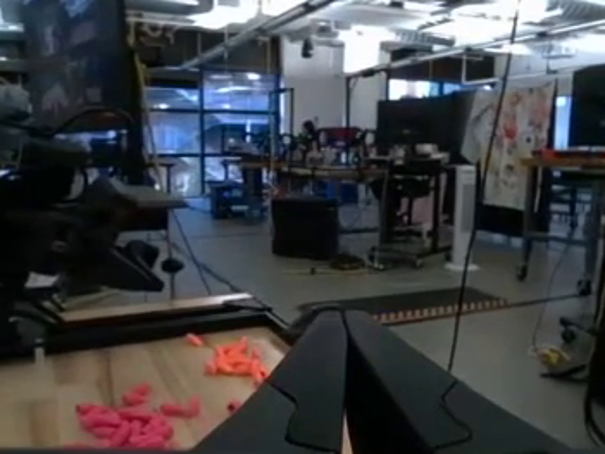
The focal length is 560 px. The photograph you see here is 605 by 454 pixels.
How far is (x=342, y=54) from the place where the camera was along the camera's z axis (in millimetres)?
5873

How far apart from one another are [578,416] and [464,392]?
252.7cm

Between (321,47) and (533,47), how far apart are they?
6.903 feet

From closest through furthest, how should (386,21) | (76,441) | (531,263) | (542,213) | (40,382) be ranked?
(76,441) < (40,382) < (542,213) < (531,263) < (386,21)

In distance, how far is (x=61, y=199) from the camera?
25.15 inches

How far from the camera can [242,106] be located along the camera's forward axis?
5874 mm

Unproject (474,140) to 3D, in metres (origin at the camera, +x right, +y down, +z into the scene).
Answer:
(1.437, -0.718, 4.724)

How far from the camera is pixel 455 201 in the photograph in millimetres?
4807

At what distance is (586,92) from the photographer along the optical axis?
2.847 meters

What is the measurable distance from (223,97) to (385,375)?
19.656 feet

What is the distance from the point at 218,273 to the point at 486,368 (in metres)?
2.154

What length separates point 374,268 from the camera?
4.607 m

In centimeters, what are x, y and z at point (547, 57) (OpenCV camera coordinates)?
(241.4, -166.7, 559.3)

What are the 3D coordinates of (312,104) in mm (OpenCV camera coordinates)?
(106, -1285, 5938)

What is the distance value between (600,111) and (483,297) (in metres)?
1.588

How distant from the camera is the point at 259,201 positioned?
6041 mm

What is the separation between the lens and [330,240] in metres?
4.779

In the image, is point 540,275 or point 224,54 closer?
point 540,275

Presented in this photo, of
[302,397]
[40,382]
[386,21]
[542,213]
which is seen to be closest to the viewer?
[302,397]

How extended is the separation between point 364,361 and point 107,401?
567 mm

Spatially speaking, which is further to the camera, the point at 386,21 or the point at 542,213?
the point at 386,21

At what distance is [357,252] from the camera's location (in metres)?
4.973

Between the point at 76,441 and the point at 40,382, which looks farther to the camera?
the point at 40,382
